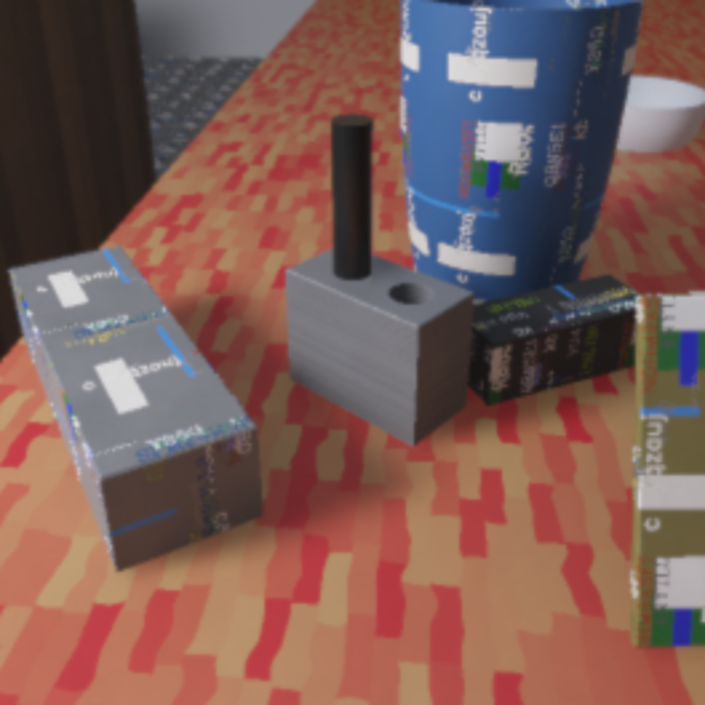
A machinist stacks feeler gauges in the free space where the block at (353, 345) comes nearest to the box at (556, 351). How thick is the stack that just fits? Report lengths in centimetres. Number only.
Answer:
0.7
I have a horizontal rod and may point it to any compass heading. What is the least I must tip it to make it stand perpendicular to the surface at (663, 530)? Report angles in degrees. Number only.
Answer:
23
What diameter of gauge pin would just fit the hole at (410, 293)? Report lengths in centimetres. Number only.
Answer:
1.7
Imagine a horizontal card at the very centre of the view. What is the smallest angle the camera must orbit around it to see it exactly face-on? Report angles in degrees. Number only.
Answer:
57
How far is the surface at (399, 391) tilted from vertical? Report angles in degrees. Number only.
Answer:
0
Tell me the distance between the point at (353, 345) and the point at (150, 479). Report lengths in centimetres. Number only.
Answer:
9.4
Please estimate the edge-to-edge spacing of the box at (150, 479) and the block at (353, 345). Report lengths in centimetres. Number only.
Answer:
4.3
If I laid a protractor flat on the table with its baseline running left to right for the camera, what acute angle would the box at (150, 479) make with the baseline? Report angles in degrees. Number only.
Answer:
60
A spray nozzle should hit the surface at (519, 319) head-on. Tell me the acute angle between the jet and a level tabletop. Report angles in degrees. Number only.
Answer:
90
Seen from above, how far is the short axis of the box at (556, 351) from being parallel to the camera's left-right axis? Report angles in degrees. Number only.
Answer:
67
